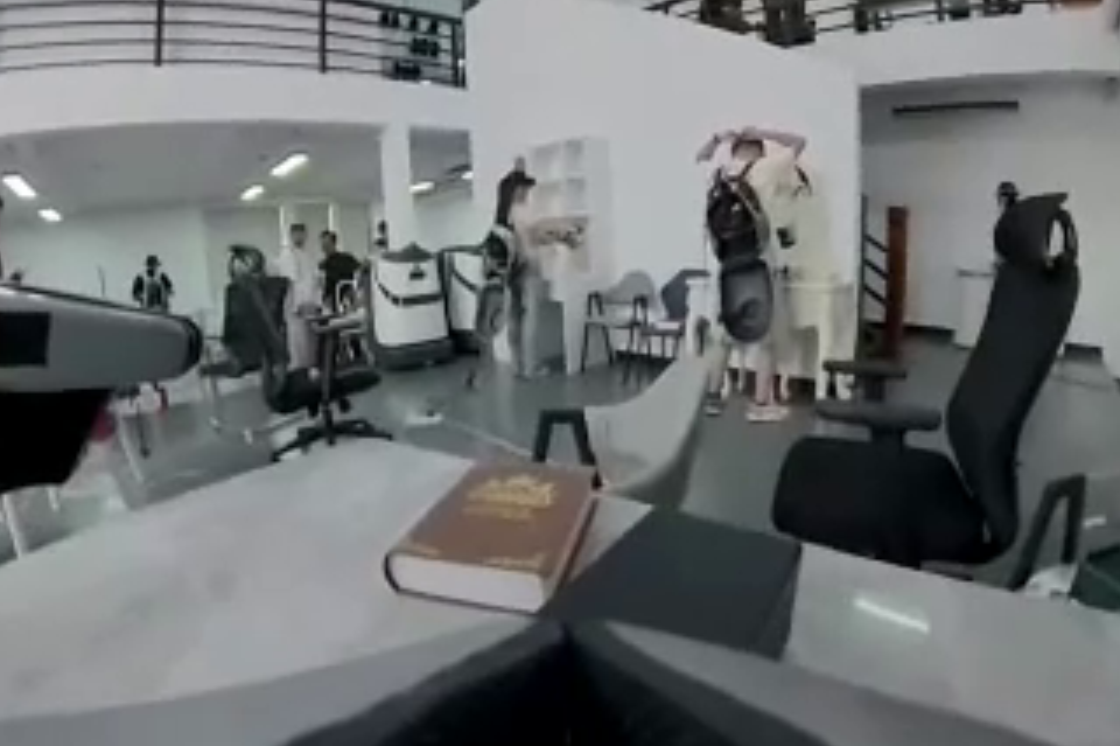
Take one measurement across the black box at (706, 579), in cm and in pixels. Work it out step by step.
True size ~ 14.0 cm
Edge pixels: (597, 558), (793, 597)
Size in pixels = sqrt((793 - 597)**2 + (597 - 558)**2) = 200 px
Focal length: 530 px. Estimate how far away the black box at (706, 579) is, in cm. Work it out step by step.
Distance from the camera = focal length * true size / size in pixels = 530 * 14.0 / 200 = 37.1 cm
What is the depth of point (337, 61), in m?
4.53
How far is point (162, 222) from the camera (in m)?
5.33
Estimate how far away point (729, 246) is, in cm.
268.0
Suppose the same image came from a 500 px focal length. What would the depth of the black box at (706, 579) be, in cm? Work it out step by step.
Distance from the camera = focal length * true size / size in pixels = 500 * 14.0 / 200 = 35.0 cm
